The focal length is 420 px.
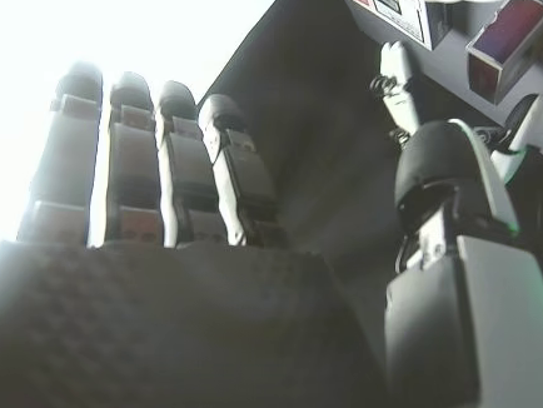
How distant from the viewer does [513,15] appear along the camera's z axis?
427 millimetres

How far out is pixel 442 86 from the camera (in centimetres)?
86.4

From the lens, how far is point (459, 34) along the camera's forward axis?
0.614 meters

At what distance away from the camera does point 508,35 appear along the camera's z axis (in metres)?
0.428

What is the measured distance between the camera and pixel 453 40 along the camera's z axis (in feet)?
2.117

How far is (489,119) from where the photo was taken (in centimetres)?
82.0

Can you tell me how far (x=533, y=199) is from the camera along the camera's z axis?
787 mm
